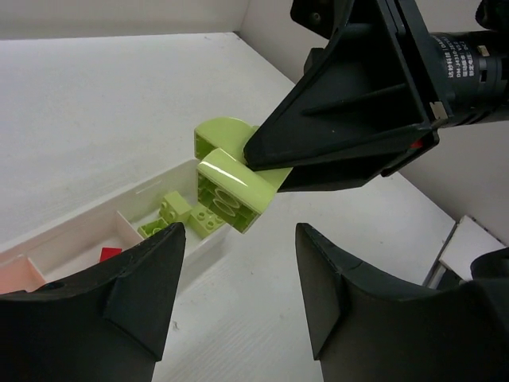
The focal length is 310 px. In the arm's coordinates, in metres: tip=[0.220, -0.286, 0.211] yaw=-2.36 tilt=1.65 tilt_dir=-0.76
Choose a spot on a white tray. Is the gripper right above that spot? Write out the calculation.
White tray: at (64, 247)
Spot straight below the gripper: (244, 229)
Gap right in the picture ~ -0.125 m
Gap up in the picture ~ 0.077 m, after correcting for the viewing angle (in raw pixels, the point is below the landing spot)
Picture right, in the arm's axes = (cos(yaw), sin(yaw)) = (cos(-2.36), sin(-2.36)) = (-0.710, -0.704)
Picture up, in the arm's axes = (-sin(yaw), cos(yaw)) = (0.704, -0.710)
Move = gap right * picture right + gap up * picture up = -0.125 * (-0.710, -0.704) + 0.077 * (0.704, -0.710) = (0.143, 0.033) m
New position = tip + move = (0.220, -0.286) + (0.143, 0.033) = (0.363, -0.253) m
Length of the move = sqrt(0.143**2 + 0.033**2) = 0.147 m
Lined up (within 0.02 m)? 0.147 >= 0.02, so no
